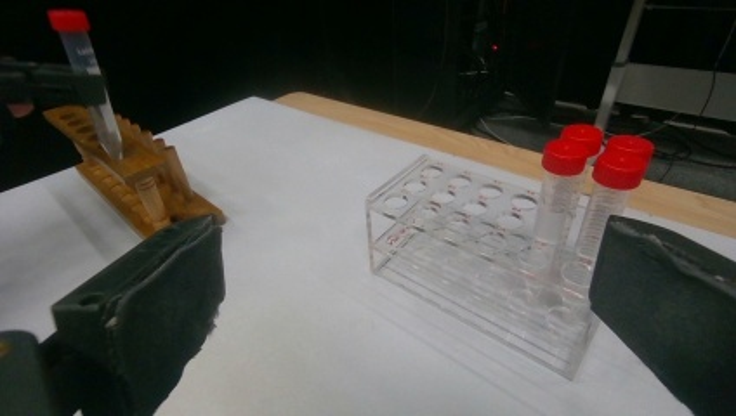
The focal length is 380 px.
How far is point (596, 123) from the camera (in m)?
1.51
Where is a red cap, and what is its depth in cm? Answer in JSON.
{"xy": [566, 153], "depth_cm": 19.2}
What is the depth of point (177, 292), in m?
0.07
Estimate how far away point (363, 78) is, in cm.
162.9
